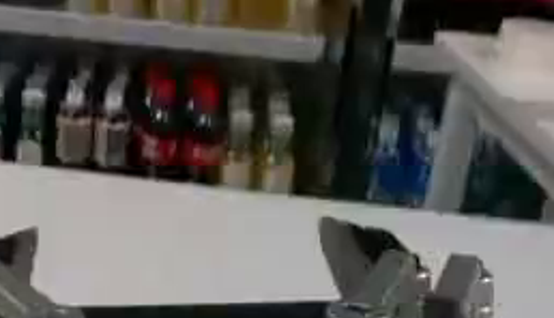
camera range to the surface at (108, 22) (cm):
110.5
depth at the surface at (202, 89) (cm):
121.6
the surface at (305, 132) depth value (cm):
125.9
